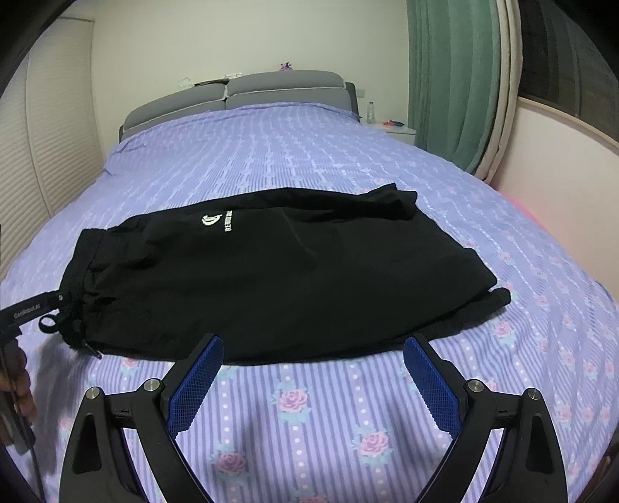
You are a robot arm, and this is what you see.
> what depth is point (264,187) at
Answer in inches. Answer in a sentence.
Looking through the camera, point (264,187) is about 15.9 inches away.
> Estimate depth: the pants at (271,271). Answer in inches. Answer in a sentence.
The picture puts the pants at (271,271) at a depth of 8.8 inches.
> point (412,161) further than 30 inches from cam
nope
